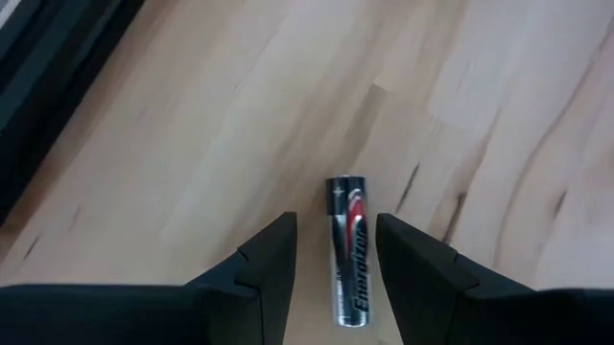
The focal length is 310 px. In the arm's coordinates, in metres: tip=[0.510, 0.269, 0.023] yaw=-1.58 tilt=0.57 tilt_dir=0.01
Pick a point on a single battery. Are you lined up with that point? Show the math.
Single battery: at (349, 251)
Going straight down, the gripper lands at: (338, 229)
Gap right in the picture ≈ 0.003 m
Gap up in the picture ≈ -0.007 m
Picture right, in the arm's axes = (cos(yaw), sin(yaw)) = (cos(-1.58), sin(-1.58)) = (-0.009, -1.000)
Picture up, in the arm's axes = (-sin(yaw), cos(yaw)) = (1.000, -0.009)
Move = gap right × picture right + gap up × picture up = 0.003 × (-0.009, -1.000) + (-0.007) × (1.000, -0.009) = (-0.007, -0.003) m
Goal = tip + move = (0.510, 0.269) + (-0.007, -0.003) = (0.503, 0.266) m
Length of the move = √((-0.007)² + (-0.003)²) = 0.008 m
Lined up (within 0.02 m)? 0.008 < 0.02, so yes
